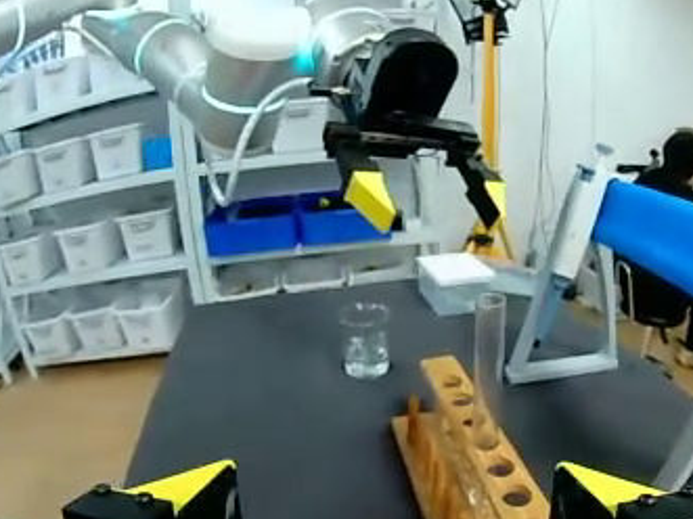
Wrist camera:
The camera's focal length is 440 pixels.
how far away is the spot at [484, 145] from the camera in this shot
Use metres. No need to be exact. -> 1.9 m
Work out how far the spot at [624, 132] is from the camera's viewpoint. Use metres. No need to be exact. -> 2.6 m
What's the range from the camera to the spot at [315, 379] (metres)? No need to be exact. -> 0.6 m
